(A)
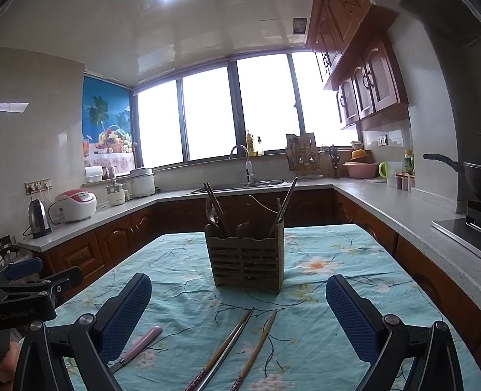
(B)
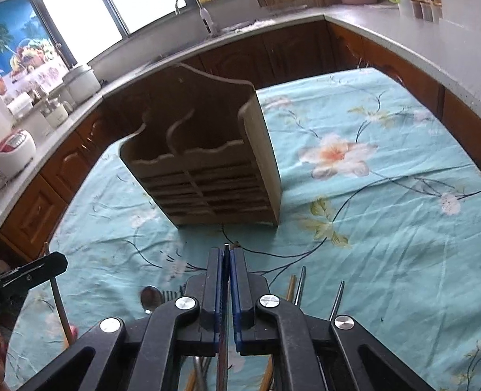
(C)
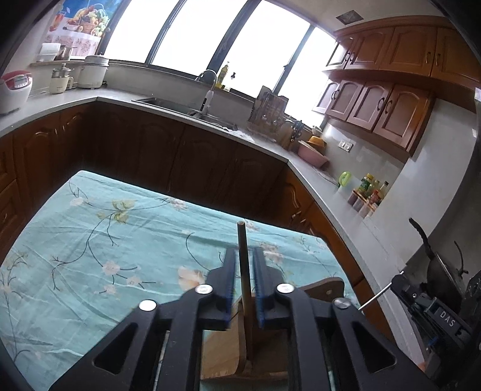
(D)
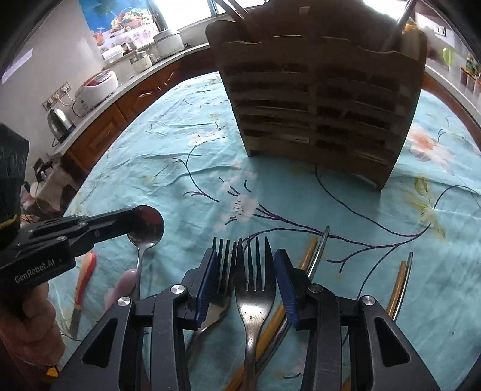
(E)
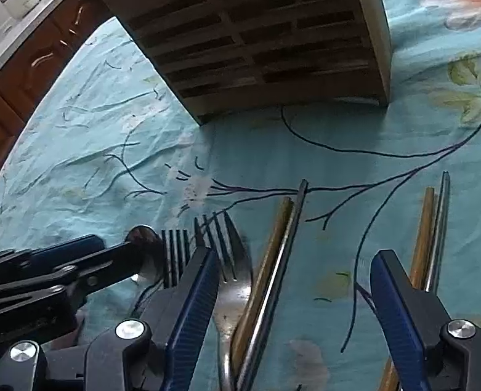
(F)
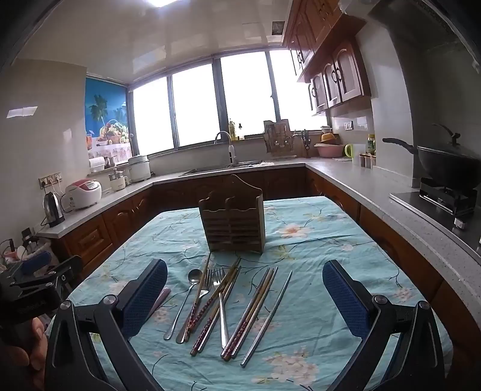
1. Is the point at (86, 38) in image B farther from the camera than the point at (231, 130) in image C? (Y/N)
Y
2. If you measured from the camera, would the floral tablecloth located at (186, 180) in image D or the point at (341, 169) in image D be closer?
the point at (341, 169) in image D
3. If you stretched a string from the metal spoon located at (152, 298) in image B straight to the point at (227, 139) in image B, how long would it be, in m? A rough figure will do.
0.2 meters
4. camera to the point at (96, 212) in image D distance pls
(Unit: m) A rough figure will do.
0.2 meters
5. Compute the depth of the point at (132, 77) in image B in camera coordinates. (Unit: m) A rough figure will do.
1.3 meters
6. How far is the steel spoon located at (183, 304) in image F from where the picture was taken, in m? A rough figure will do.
0.3 meters
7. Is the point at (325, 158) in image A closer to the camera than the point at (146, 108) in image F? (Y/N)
Y
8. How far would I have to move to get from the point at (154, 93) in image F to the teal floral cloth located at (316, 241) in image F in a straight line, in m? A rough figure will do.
2.6 meters
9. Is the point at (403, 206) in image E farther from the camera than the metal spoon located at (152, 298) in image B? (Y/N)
N
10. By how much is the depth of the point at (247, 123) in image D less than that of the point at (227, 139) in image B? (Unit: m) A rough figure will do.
0.1 meters
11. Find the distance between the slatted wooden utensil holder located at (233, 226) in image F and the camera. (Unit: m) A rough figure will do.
0.4 meters
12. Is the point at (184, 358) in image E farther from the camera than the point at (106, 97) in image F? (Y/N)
N
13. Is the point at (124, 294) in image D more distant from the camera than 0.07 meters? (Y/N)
Y
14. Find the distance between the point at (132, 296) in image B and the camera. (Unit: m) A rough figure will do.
0.3 meters
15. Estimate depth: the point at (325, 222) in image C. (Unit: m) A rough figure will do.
0.7 meters
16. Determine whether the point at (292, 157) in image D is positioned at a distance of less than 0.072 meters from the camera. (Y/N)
N
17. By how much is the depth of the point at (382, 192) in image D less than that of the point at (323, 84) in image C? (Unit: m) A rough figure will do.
1.4 meters
